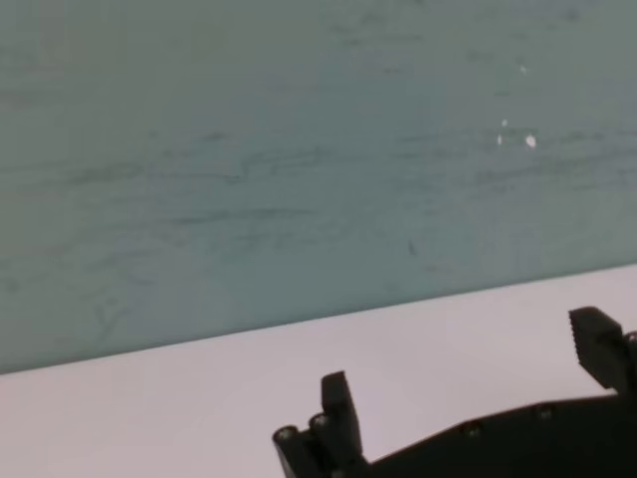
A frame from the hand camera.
Measured from the camera, the spot at pixel 393,361 is 42.6 centimetres away.
The depth of the spot at pixel 161,299 is 49.9 centimetres.
The camera is separated from the spot at pixel 15,362 by 50.2 centimetres.
The distance separating the spot at pixel 161,299 and the spot at pixel 313,38 is roughly 24.1 centimetres.
Seen from the camera, the spot at pixel 313,38 lies at a depth of 45.1 centimetres.
